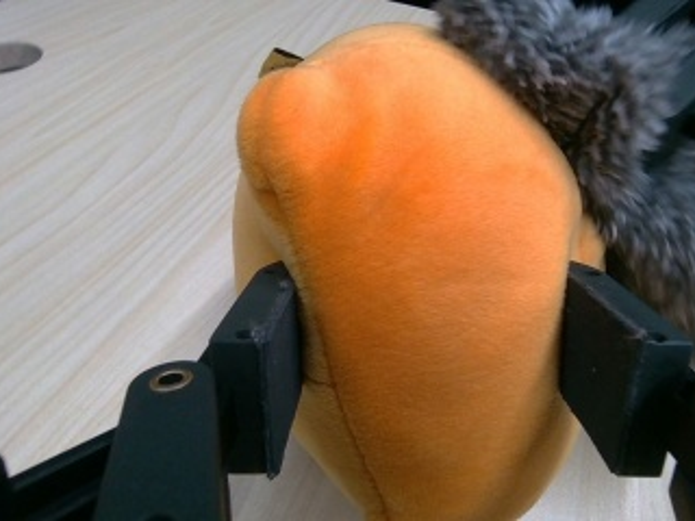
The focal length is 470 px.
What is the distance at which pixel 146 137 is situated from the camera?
0.29m

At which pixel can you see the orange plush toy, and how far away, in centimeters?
[413, 270], 8.0 centimeters

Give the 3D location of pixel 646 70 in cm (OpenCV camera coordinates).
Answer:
(6.6, -4.2, 9.8)

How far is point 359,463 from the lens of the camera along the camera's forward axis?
0.09m

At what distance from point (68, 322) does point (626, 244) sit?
20.4cm

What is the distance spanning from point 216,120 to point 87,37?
0.16 metres

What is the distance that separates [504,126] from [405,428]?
0.190 ft

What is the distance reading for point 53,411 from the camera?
174 mm

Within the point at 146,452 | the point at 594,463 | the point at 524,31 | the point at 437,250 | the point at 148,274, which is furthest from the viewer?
the point at 148,274

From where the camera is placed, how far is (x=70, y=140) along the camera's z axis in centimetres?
28.3

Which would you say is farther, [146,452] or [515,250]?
[515,250]

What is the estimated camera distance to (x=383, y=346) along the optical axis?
83mm

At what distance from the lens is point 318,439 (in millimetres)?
94

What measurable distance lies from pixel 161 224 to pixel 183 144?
0.220 ft

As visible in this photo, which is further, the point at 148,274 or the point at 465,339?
the point at 148,274

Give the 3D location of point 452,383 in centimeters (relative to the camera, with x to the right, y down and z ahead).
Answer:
(1.9, 2.1, 8.1)

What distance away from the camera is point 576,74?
0.10 meters

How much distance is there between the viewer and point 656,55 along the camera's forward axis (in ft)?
0.33
